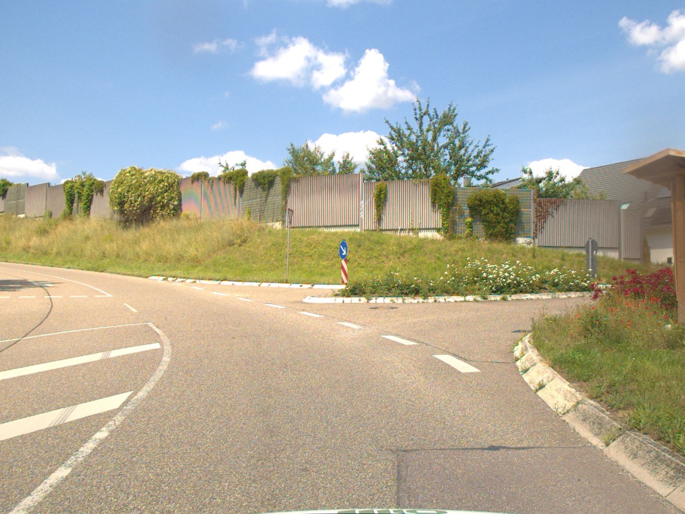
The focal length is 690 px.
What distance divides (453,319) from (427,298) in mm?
5589

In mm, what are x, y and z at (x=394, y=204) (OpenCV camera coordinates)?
(2990, -2833, 39505)

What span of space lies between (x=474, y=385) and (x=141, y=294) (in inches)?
782

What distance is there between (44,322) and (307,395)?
1083 cm

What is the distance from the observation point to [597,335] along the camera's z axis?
9725mm

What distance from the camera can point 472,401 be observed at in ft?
22.8

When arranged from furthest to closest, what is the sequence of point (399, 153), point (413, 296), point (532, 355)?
point (399, 153)
point (413, 296)
point (532, 355)

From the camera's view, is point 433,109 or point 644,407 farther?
point 433,109

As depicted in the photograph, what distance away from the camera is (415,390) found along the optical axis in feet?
24.7

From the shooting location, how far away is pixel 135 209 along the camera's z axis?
172 ft

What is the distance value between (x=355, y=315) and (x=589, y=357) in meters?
10.3

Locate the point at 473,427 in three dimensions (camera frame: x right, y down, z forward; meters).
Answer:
(1.16, 1.43, 6.07)

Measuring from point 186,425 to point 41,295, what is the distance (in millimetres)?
20352

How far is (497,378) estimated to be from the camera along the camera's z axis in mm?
8113

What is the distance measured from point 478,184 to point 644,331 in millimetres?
34512

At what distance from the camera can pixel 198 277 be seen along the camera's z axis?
33682 millimetres

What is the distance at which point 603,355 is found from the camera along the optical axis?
8225 mm

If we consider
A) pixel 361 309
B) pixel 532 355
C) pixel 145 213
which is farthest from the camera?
pixel 145 213

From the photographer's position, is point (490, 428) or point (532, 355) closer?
point (490, 428)

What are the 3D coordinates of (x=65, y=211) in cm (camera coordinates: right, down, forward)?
(-2688, -422, 6770)

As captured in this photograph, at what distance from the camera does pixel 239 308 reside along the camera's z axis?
65.0 ft

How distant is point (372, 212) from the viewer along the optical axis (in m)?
40.1
